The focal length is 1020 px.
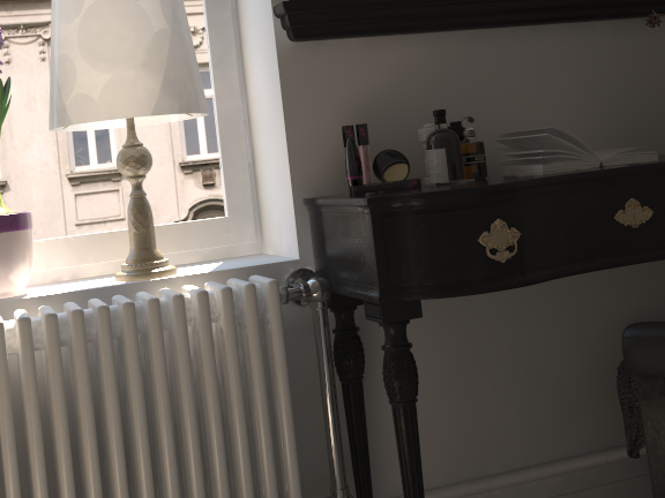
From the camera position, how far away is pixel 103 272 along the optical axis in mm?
2317

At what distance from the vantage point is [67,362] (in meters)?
2.03

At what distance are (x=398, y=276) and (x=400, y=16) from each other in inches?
25.3

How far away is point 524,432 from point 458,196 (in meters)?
0.78

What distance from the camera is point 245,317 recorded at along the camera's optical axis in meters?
2.01

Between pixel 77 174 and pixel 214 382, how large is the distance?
618mm

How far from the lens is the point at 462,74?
2322 mm

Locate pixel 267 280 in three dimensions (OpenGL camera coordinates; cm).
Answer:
(-13, -6, -202)

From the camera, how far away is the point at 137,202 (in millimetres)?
2139

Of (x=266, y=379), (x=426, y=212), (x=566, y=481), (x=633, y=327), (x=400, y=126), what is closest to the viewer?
(x=633, y=327)

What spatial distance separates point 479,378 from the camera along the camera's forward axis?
2.37 m

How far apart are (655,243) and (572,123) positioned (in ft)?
1.53

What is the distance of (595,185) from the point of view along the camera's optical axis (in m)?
2.02

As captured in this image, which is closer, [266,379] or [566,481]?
[266,379]

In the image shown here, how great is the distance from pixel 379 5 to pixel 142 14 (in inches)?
20.4

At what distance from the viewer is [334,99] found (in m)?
2.21

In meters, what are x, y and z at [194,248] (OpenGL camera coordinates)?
(-0.32, 0.00, -2.36)

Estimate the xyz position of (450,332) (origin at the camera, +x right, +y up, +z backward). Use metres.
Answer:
(0.26, -0.18, -2.34)

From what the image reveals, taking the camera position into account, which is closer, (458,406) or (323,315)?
(323,315)

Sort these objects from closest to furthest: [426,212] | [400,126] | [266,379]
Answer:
1. [426,212]
2. [266,379]
3. [400,126]

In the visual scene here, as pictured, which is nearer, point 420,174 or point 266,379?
point 266,379

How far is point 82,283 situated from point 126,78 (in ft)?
1.56

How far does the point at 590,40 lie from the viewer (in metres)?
2.44
